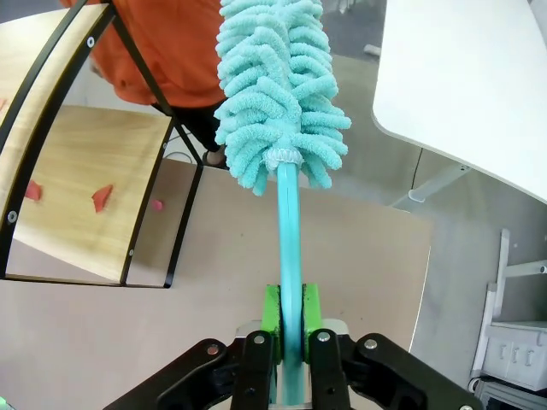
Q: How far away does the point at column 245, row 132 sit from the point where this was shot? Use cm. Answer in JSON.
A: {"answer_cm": 13.1}
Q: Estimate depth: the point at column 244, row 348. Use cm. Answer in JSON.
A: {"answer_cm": 9.5}
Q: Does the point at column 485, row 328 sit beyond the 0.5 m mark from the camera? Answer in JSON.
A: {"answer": true}
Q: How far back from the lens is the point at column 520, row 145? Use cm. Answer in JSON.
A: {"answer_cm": 51.7}
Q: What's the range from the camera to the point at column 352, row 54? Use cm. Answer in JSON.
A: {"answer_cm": 157.1}
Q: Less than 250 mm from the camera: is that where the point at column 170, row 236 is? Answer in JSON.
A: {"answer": false}
